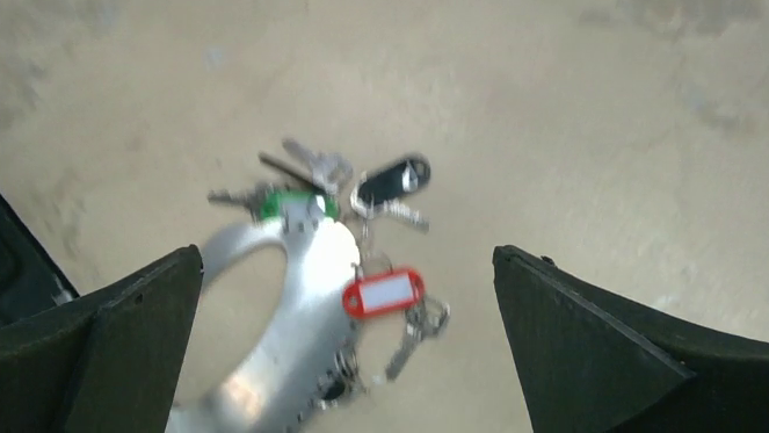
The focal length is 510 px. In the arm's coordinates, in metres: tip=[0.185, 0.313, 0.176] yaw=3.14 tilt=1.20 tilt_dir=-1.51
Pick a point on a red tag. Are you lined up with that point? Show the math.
Red tag: pixel (383, 291)
Where the gripper would land if lowered vertically: (395, 306)
Offset right in the image ~ -0.006 m
Offset up in the image ~ 0.008 m
Image right, in the arm's axes = (cos(yaw), sin(yaw)) = (cos(3.14), sin(3.14)) = (-1.000, 0.002)
Image up, in the arm's axes = (-sin(yaw), cos(yaw)) = (-0.002, -1.000)
Move = offset right * image right + offset up * image up = -0.006 * (-1.000, 0.002) + 0.008 * (-0.002, -1.000) = (0.006, -0.008) m
New position = tip + move = (0.185, 0.313) + (0.006, -0.008) = (0.191, 0.305) m
Length of the move = sqrt(0.006**2 + (-0.008)**2) = 0.010 m
Lined up (within 0.02 m)? 0.010 < 0.02, so yes
